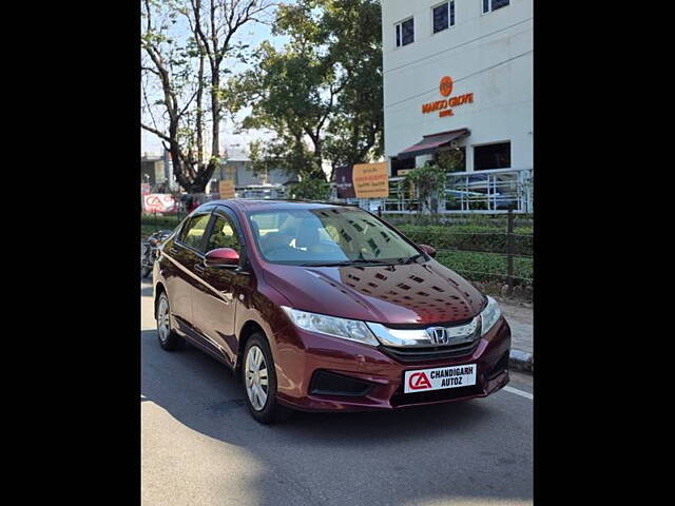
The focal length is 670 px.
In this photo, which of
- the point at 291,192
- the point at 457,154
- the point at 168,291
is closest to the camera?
the point at 168,291

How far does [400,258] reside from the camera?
17.7 feet

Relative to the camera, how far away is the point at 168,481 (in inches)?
146

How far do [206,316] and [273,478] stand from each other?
84.6 inches

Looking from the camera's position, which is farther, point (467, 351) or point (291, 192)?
point (291, 192)

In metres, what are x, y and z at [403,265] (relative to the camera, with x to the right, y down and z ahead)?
(0.51, 0.09, 5.21)

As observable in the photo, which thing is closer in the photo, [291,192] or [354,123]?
[291,192]

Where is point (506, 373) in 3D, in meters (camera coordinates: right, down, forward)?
(1.18, 0.84, 4.68)

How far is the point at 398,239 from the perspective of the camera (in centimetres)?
580

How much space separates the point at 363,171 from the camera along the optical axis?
11617 mm

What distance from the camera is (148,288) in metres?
12.3

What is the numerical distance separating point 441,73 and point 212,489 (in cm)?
2285

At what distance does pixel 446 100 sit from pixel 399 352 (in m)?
21.6

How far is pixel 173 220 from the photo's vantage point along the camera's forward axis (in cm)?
2547

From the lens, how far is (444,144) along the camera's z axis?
2381 cm

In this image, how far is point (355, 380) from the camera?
13.5 ft

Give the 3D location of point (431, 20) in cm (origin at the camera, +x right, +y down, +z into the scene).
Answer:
(352, -867, 2498)

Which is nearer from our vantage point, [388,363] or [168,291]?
[388,363]

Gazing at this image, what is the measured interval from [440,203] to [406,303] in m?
11.7

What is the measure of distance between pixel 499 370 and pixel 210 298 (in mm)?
2372

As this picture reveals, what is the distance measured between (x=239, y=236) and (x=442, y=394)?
2143 millimetres

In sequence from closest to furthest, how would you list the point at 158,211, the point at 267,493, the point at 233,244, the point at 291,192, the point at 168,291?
the point at 267,493
the point at 233,244
the point at 168,291
the point at 291,192
the point at 158,211

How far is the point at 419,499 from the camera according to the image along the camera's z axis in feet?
11.2
